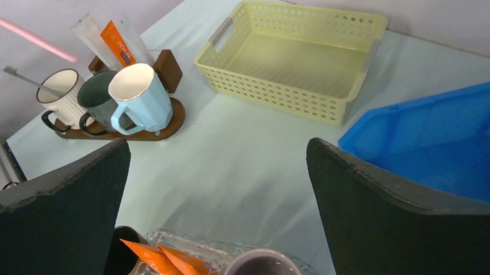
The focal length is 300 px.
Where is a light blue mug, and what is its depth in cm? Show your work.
Location: (136, 88)
Endpoints: (136, 63), (143, 129)
Apparent size = √((143 - 136)² + (129 - 63)²) = 66 px
True size ≈ 11.5 cm
Distance from the camera = focal length × true size / apparent size = 300 × 11.5 / 66 = 52.3 cm
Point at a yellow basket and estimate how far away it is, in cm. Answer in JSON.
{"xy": [286, 56], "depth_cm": 62.5}
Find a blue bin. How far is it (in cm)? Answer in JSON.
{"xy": [435, 138], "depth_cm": 42.1}
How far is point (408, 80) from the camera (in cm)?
51.4
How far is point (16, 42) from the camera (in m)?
0.683
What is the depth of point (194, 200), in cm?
48.3
